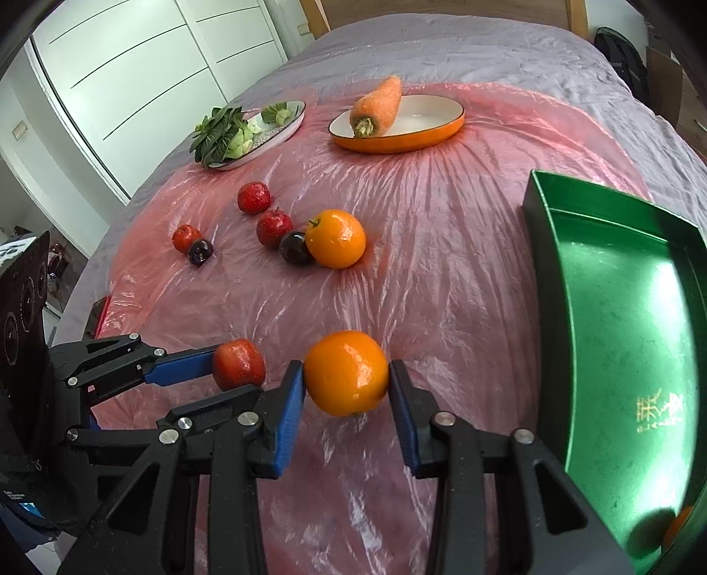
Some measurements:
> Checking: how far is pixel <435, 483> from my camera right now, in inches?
3.9
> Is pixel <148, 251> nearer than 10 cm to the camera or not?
No.
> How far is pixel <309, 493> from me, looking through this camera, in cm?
11.2
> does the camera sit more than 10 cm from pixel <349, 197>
Yes.
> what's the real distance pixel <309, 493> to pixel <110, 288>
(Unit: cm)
40.2
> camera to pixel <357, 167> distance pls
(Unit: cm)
24.9
